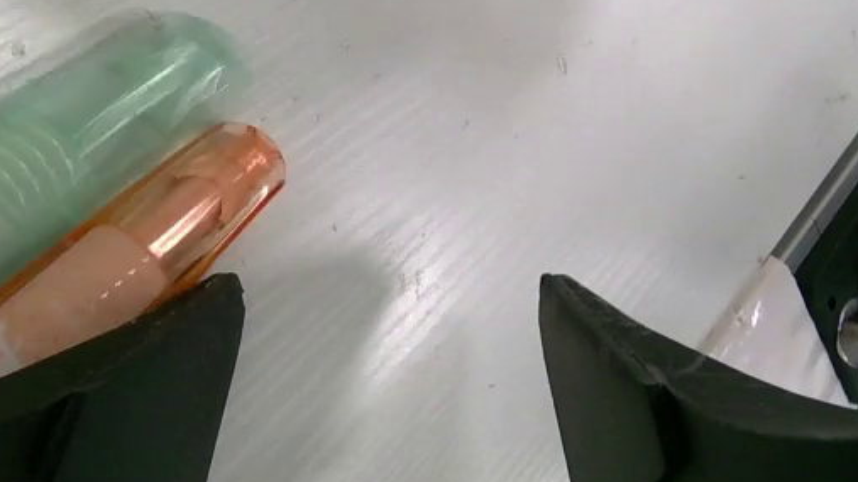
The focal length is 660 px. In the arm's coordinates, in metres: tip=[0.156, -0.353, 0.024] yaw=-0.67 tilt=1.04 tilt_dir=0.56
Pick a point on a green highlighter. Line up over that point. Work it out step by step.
Green highlighter: pixel (49, 139)
Spot straight below the gripper: (346, 284)
Offset right in the picture ≈ -0.067 m
Offset up in the picture ≈ 0.031 m
Picture right, in the arm's axes = (cos(yaw), sin(yaw)) = (cos(-0.67), sin(-0.67)) = (0.784, -0.621)
Picture up, in the arm's axes = (-sin(yaw), cos(yaw)) = (0.621, 0.784)
Move = offset right * picture right + offset up * picture up = -0.067 * (0.784, -0.621) + 0.031 * (0.621, 0.784) = (-0.033, 0.066) m
Target = tip + move = (0.156, -0.353) + (-0.033, 0.066) = (0.123, -0.287) m
Length of the move = sqrt((-0.033)^2 + 0.066^2) = 0.074 m
Lined up before moving (within 0.02 m)? 0.074 >= 0.02, so no
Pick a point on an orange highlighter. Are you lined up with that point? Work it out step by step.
Orange highlighter: pixel (117, 257)
Spot straight below the gripper: (346, 284)
Offset right in the picture ≈ -0.055 m
Offset up in the picture ≈ 0.006 m
Picture right, in the arm's axes = (cos(yaw), sin(yaw)) = (cos(-0.67), sin(-0.67)) = (0.784, -0.621)
Picture up, in the arm's axes = (-sin(yaw), cos(yaw)) = (0.621, 0.784)
Move = offset right * picture right + offset up * picture up = -0.055 * (0.784, -0.621) + 0.006 * (0.621, 0.784) = (-0.039, 0.039) m
Target = tip + move = (0.156, -0.353) + (-0.039, 0.039) = (0.117, -0.314) m
Length of the move = sqrt((-0.039)^2 + 0.039^2) = 0.055 m
Lined up (within 0.02 m)? 0.055 >= 0.02, so no
